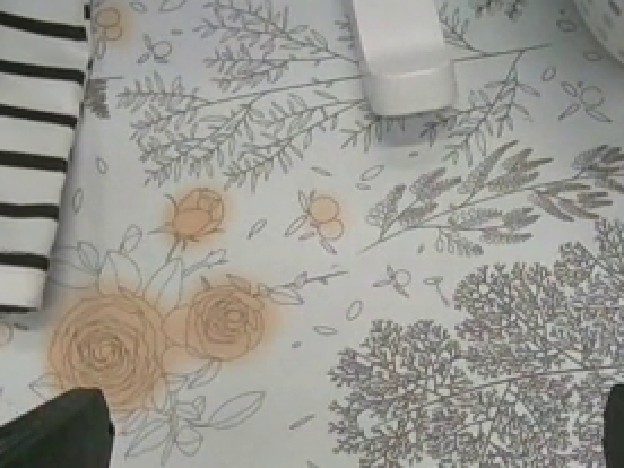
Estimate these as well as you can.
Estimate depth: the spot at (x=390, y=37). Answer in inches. The spot at (x=390, y=37) sits about 12.2 inches away.
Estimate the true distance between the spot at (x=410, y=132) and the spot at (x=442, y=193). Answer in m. It's about 0.025 metres.
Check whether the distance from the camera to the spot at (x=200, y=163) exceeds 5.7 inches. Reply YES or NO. YES
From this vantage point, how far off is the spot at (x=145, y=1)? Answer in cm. The depth is 34.0 centimetres.
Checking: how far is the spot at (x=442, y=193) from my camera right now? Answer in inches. Roughly 12.4 inches.
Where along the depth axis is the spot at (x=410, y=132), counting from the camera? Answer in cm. The camera is 32.2 centimetres from the spot at (x=410, y=132).
